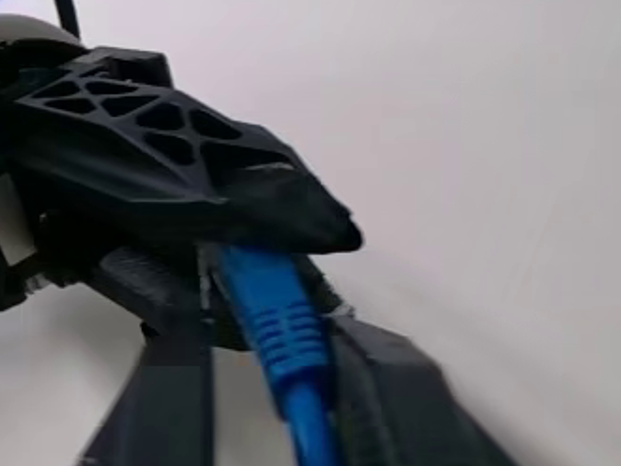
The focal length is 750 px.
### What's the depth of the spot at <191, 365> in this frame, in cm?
7.7 cm.

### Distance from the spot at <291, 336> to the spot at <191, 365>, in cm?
1.7 cm.

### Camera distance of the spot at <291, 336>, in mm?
91 mm.

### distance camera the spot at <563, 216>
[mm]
248 mm.

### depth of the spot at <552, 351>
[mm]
216 mm.

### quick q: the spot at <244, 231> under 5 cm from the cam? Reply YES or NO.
NO.

